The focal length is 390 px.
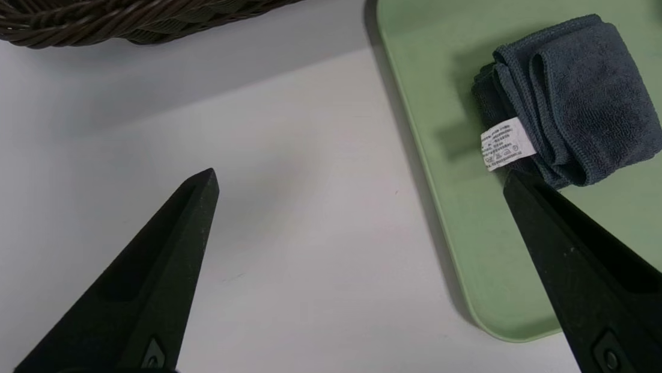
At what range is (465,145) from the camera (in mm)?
271

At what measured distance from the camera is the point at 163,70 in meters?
0.29

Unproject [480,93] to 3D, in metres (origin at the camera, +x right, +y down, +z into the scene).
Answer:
(0.099, -0.061, 0.256)

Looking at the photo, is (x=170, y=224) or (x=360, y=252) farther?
(x=360, y=252)

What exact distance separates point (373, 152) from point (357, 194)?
0.106ft

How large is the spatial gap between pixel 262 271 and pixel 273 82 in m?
0.14

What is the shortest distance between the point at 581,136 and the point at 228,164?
0.753ft

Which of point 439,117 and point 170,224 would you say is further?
point 439,117

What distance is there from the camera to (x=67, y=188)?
284 millimetres

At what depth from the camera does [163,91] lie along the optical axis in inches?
11.23

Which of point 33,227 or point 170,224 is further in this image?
point 33,227

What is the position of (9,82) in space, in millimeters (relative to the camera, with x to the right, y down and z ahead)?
(-242, -78, 291)

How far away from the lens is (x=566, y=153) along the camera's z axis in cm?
23.0

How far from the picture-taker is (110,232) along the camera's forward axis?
0.919 feet

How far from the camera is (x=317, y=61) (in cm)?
28.2

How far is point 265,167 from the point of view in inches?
10.96

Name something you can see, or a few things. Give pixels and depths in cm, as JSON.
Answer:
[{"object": "towel", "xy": [572, 95], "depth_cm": 23.2}]

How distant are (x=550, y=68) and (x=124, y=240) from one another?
302mm
